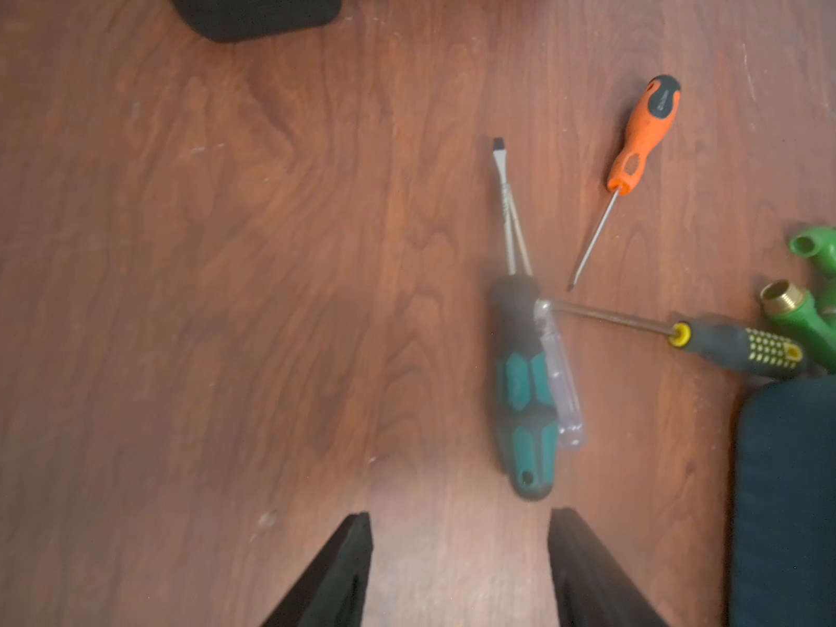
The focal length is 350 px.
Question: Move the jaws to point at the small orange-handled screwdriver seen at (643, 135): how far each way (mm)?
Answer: right by 116 millimeters, up by 85 millimeters

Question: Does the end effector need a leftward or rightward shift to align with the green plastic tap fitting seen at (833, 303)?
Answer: right

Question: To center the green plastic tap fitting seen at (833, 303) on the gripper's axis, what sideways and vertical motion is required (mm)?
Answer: right by 288 millimeters, down by 25 millimeters

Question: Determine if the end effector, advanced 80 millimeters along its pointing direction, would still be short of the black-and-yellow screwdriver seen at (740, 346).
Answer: yes

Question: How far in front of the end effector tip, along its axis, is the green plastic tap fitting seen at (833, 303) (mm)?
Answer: 187 millimeters

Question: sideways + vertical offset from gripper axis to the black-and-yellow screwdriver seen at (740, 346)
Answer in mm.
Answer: right by 174 millimeters, down by 26 millimeters

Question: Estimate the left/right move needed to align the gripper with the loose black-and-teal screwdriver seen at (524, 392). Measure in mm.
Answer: right by 28 millimeters

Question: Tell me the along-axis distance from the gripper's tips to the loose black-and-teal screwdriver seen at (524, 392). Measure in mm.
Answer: 70 millimeters

